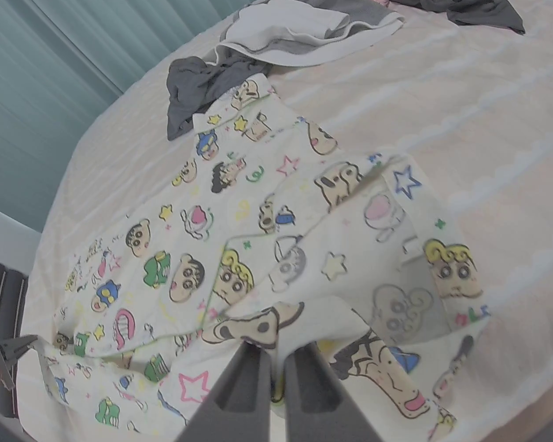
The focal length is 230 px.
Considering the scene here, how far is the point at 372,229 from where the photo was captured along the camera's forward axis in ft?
0.58

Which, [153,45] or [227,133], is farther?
[153,45]

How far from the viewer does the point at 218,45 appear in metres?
0.34

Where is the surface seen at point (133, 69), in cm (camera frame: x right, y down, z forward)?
(-87.2, -91.2, 105.7)

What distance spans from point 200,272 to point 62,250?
1.726 ft

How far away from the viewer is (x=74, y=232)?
1.502 ft

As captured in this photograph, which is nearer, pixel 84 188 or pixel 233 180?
pixel 233 180

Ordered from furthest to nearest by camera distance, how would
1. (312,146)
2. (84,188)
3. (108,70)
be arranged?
1. (108,70)
2. (84,188)
3. (312,146)

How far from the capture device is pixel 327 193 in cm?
18.9

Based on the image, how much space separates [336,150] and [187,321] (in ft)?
0.74

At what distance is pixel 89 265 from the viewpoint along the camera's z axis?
342mm

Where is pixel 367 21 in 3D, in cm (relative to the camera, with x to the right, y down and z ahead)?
(15.9, -33.6, 28.9)

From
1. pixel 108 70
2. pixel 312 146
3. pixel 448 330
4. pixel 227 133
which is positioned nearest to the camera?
pixel 448 330

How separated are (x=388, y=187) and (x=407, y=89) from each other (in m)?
0.14

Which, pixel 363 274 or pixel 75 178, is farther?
pixel 75 178

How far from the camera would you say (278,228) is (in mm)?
209

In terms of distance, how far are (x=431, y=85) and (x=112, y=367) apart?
1.663 feet

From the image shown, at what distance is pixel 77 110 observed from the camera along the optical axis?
1066mm

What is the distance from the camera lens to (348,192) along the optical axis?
0.18 metres

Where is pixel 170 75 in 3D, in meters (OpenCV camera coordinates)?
(-0.216, -0.294, 0.383)

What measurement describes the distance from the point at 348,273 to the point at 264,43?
0.39 m

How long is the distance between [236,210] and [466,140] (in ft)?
0.81

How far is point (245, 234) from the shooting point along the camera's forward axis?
226mm
